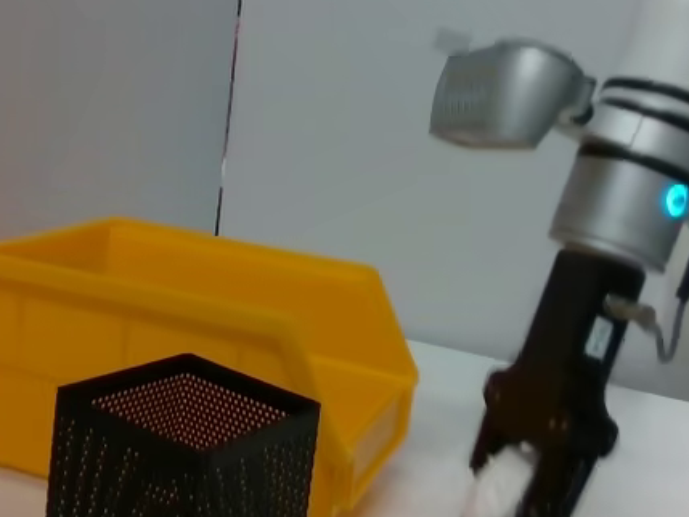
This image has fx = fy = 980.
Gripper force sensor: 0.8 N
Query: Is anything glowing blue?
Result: Yes, a small ring of light is glowing blue.
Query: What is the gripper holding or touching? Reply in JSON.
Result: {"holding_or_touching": "a blurry whitish object"}
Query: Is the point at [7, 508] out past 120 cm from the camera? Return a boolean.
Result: false
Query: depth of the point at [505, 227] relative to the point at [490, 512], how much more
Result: 38 cm
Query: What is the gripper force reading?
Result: The gripper force reading is 0.8 N.
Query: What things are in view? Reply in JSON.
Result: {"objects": ["yellow plastic bin", "black mesh container", "robot arm with black gripper", "white table"]}
